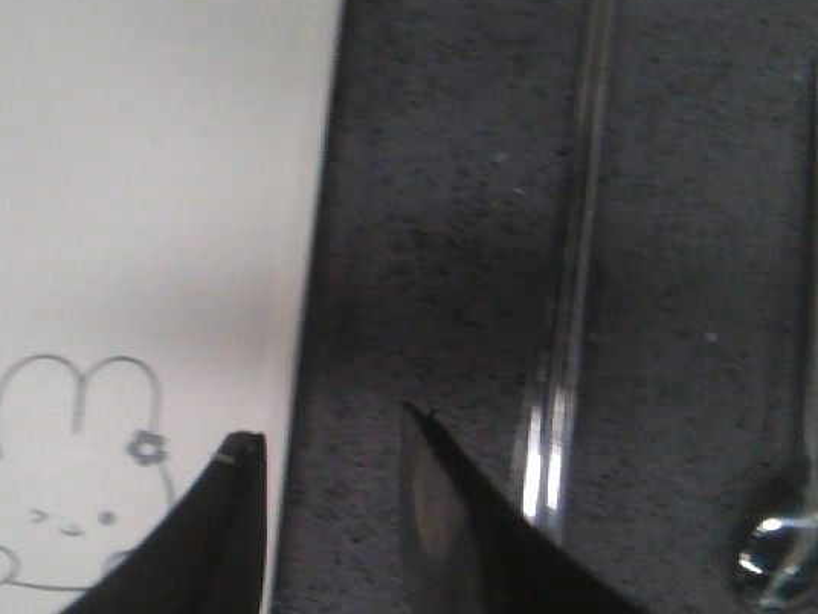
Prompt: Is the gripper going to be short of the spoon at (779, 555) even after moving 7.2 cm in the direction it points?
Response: yes

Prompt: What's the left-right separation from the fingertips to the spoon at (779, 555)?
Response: 5.7 in to the right

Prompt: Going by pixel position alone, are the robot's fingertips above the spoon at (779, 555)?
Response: yes

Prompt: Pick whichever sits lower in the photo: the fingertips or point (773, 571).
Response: point (773, 571)

